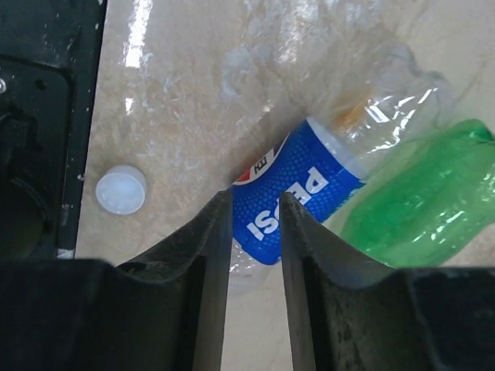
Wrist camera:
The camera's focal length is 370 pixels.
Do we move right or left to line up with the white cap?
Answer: Should be left.
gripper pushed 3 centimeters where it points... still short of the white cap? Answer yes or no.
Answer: Yes
